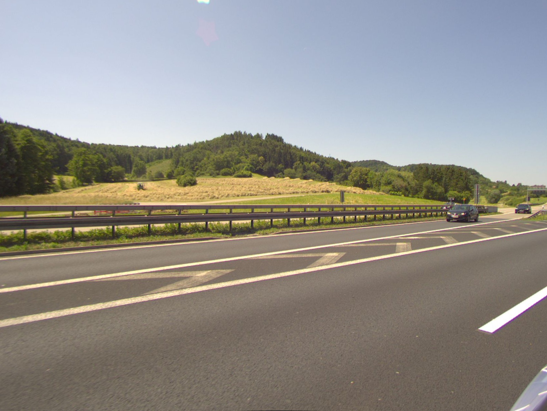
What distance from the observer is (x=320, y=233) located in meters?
16.1

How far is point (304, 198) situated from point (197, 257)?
4125cm

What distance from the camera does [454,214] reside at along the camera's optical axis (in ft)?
88.0

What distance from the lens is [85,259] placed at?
875 centimetres

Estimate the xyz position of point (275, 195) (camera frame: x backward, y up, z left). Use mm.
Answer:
(-55577, 1616, -274)

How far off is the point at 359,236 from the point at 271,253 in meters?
6.17

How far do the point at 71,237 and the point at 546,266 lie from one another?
14.1m

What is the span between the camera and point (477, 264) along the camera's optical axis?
26.6ft

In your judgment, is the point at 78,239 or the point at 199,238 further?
the point at 199,238

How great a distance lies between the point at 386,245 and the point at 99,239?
10.1 m

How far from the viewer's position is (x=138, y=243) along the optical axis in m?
12.0

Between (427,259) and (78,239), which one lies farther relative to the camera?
(78,239)

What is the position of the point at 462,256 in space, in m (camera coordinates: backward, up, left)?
(-9.35, -1.36, -5.24)

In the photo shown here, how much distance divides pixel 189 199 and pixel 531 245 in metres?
44.0

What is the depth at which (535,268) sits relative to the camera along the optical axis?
7740 millimetres

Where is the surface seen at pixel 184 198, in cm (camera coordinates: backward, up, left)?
(-5355, 110, 1395)

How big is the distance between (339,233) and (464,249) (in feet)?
19.6

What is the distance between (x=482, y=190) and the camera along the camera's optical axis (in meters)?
42.6

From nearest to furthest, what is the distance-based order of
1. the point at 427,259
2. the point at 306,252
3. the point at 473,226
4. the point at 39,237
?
1. the point at 427,259
2. the point at 306,252
3. the point at 39,237
4. the point at 473,226

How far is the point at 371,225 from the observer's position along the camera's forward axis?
22246 mm

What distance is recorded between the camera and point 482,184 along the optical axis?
139 feet

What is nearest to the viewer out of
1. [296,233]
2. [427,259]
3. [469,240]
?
[427,259]

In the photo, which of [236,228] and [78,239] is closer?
[78,239]
